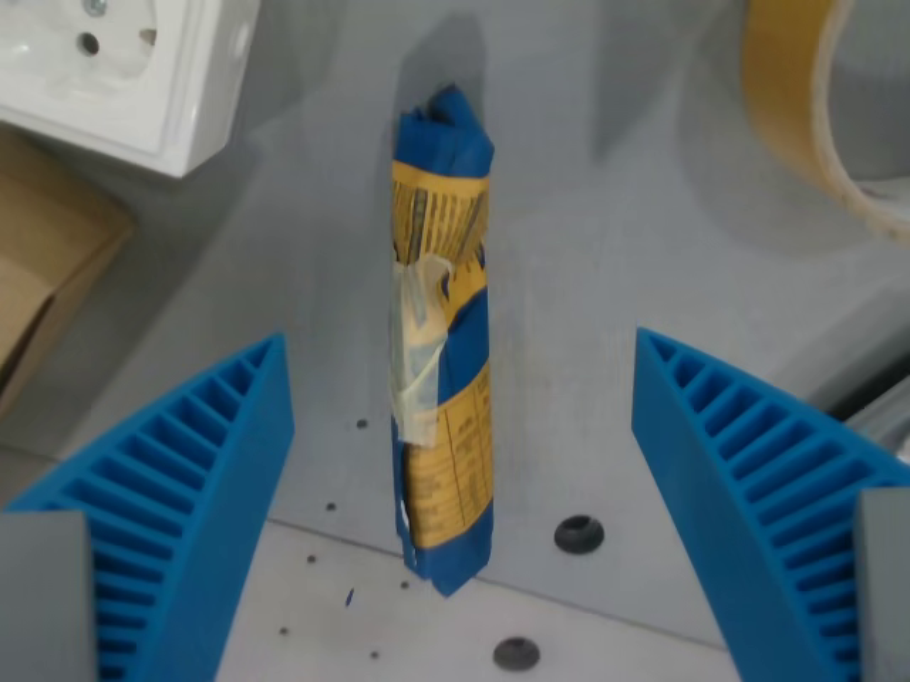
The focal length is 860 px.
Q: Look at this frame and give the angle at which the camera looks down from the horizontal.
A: 65°
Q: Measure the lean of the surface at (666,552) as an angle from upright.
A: 90°
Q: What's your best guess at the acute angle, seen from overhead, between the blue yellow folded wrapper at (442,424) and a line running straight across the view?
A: 88°
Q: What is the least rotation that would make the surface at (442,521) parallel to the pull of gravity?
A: 69°
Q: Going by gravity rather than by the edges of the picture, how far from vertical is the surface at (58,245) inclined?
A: 2°
